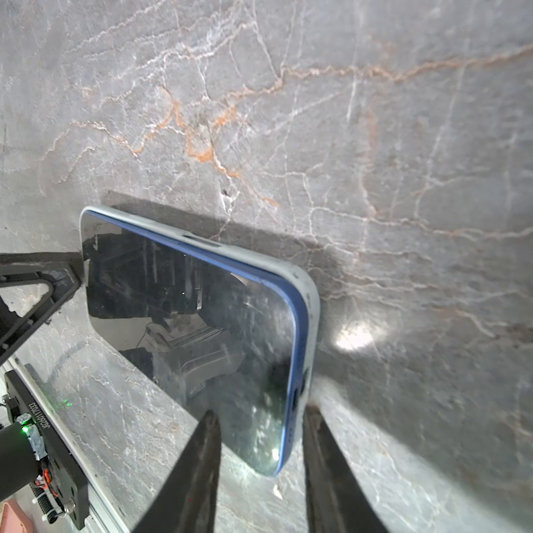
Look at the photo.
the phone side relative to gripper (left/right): Left.
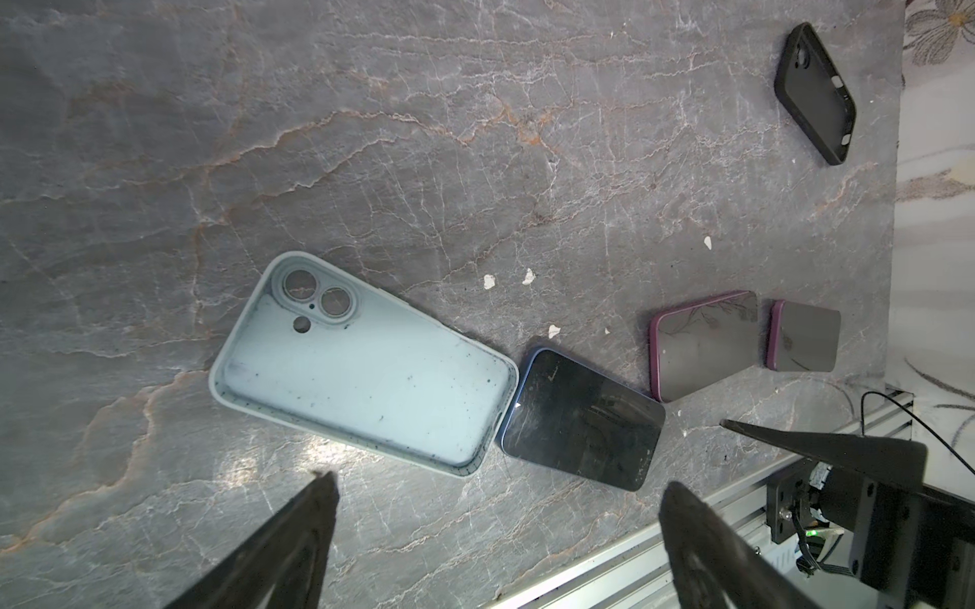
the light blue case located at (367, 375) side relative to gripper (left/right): Left.
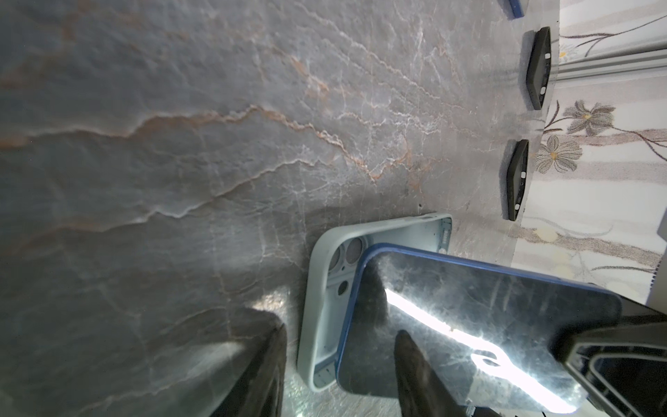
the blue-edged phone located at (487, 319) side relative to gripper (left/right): Right.
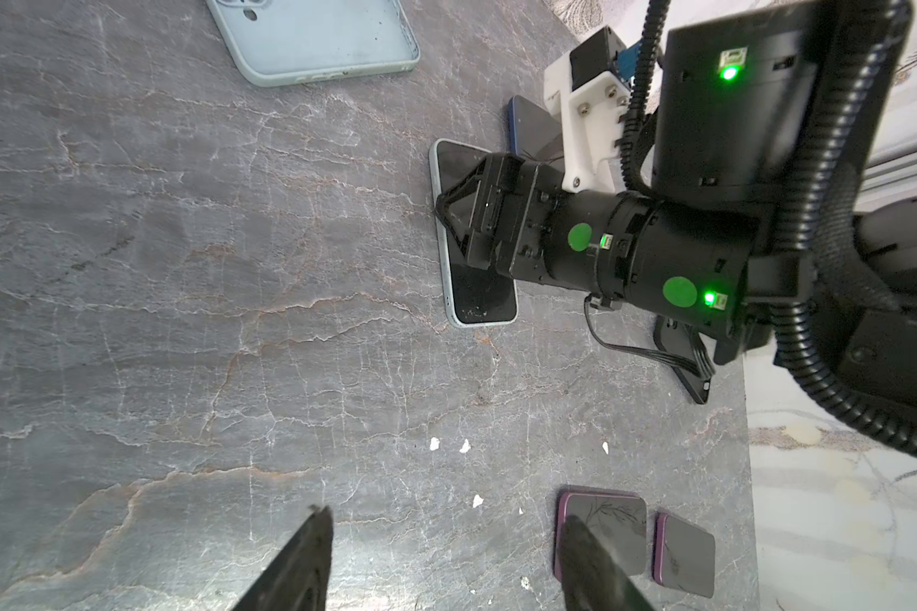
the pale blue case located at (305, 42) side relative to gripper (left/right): Left.
